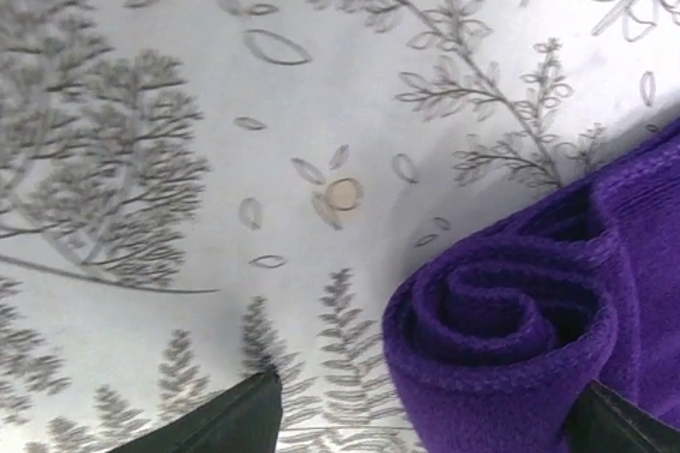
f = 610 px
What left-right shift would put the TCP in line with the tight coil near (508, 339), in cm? 1.9 centimeters right
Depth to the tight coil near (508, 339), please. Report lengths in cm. 13.2 centimeters
